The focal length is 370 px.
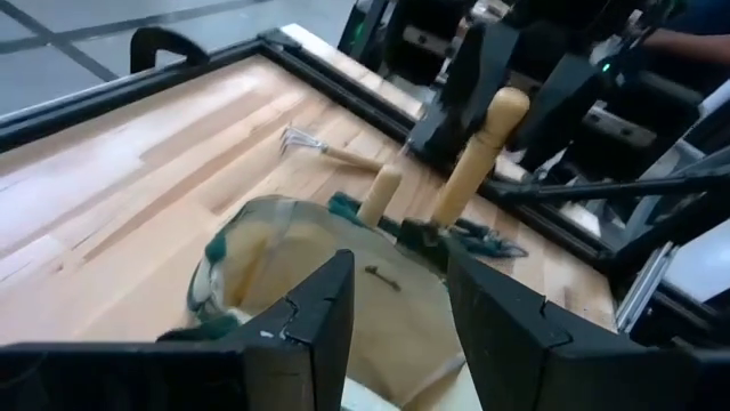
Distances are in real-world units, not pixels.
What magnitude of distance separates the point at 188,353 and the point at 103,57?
2263mm

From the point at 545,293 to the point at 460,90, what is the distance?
419 millimetres

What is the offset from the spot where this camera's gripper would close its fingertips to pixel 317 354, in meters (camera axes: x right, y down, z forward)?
(-0.019, 0.006, -0.047)

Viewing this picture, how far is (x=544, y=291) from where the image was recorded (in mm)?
545

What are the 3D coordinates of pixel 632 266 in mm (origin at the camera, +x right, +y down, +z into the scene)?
(440, 96, 607)

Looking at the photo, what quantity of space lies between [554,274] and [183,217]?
0.539m

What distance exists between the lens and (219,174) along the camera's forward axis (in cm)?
43.6

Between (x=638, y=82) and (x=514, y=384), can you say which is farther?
(x=638, y=82)

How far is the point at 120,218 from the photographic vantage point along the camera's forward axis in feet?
1.143

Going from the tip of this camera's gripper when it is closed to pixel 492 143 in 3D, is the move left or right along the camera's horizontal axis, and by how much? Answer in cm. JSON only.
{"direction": "right", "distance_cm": 5.5}

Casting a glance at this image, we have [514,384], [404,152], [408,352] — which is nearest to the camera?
[514,384]

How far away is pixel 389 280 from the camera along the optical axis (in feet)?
0.852

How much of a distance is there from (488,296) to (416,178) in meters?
0.532

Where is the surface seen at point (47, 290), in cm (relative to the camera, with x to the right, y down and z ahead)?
(-25.1, 6.4, 28.6)

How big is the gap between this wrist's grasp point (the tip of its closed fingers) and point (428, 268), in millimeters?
152

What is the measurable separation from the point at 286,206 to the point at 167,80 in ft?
1.205

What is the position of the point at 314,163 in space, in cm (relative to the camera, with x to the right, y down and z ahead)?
(-7.4, -6.3, 51.9)

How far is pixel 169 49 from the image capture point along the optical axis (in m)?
0.507

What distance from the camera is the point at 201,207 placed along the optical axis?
0.395m

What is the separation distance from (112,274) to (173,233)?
6.5 centimetres

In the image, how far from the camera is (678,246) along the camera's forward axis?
0.564 metres

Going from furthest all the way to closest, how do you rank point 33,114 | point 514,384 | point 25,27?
point 25,27
point 33,114
point 514,384

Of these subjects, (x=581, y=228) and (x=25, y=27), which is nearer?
(x=581, y=228)

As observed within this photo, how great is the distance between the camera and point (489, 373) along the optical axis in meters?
0.076

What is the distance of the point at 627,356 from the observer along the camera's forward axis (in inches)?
1.60

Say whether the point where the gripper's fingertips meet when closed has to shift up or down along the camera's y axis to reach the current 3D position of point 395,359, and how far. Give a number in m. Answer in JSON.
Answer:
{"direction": "down", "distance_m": 0.097}

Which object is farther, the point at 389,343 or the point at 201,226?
the point at 201,226
